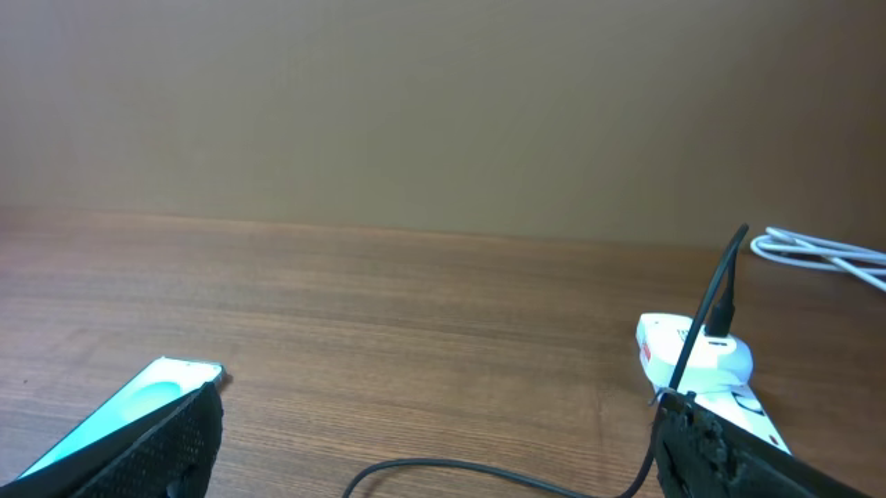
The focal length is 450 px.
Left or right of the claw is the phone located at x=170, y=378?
Should be left.
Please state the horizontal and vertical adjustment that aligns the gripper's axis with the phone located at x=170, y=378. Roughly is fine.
Shift 22 cm to the left and 17 cm down.
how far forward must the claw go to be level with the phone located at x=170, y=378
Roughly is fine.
I'd say 21 cm.
